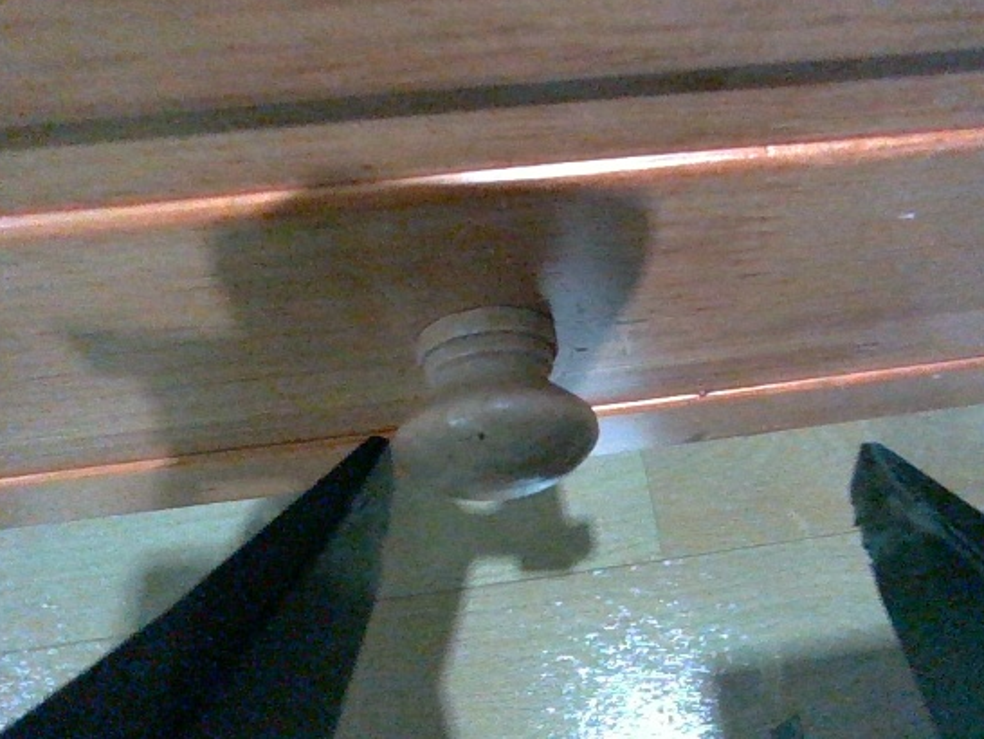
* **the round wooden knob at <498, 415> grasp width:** 0.020m
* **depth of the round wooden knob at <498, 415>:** 0.079m
